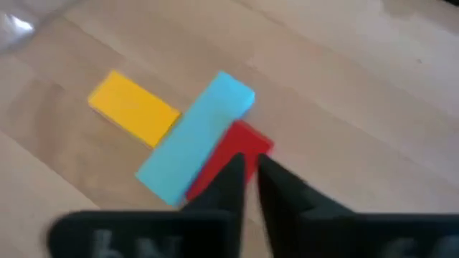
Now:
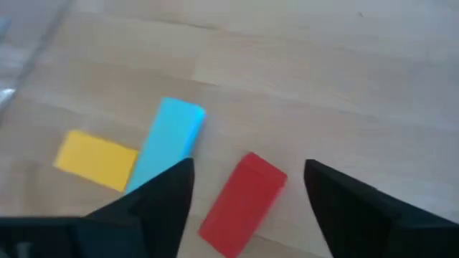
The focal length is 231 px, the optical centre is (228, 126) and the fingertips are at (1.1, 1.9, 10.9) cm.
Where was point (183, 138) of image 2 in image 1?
[229, 115]
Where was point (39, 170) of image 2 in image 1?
[62, 98]
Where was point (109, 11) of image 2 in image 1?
out of view
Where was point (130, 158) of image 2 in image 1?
[170, 117]
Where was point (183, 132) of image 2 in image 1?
[231, 111]
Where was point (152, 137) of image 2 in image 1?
[198, 104]
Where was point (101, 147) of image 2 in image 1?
[143, 97]
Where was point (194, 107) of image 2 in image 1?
[248, 90]
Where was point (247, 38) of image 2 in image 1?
[310, 47]
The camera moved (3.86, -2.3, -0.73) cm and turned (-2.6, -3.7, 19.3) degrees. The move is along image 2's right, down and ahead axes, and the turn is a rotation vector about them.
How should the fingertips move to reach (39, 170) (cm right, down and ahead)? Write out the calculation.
Match in image 1: (62, 98)
Lens distortion: small
Without the rotation = (62, 98) rotated by (2.6, 3.7, -19.3) degrees = (82, 141)
Shift in x = 82 − 39 = 43 px
Pixels from centre = 82 − 228 = -146 px
Depth = (focal length × move right − pixels from centre × move ahead) / shift = (231 × 3.86 − (-146) × (-0.73)) / 43 = (891.66 − 106.58) / 43 = 785.08 / 43 = 18.3 cm
Right of the camera ≈ -15.2 cm
Down from the camera ≈ 3.5 cm
From the fingertips = (right, down, depth) − fingertips = (-15.2, 3.5, 18.3) − (1.1, 1.9, 10.9) = (-16.3, 1.6, 7.4) cm
Would closing now pinch that exact spot? no
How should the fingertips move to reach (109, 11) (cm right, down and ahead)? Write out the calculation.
Match in image 1: out of view, so can't triangulate
Estimated depth ≈ 20.6 cm
Right of the camera ≈ -10.8 cm
Down from the camera ≈ -10.4 cm
From the fingertips = (right, down, depth) − fingertips = (-10.8, -10.4, 20.6) − (1.1, 1.9, 10.9) = (-11.9, -12.3, 9.7) cm
Would closing now pinch that exact spot? no
